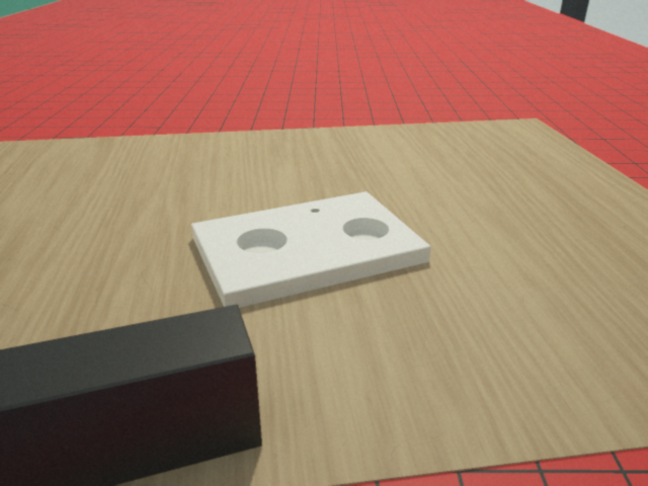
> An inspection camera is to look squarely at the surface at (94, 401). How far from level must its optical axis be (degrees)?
0
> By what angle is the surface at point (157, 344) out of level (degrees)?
0
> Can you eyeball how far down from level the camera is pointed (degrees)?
30
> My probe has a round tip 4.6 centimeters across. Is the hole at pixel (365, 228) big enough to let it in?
No
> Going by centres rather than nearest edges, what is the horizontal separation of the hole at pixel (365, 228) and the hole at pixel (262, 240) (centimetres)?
5.4
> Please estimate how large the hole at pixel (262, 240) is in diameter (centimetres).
2.5
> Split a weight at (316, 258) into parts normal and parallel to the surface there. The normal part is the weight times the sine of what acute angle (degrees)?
90
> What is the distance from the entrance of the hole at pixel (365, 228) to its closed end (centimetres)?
0.8
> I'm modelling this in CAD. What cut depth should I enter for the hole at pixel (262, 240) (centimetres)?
0.8
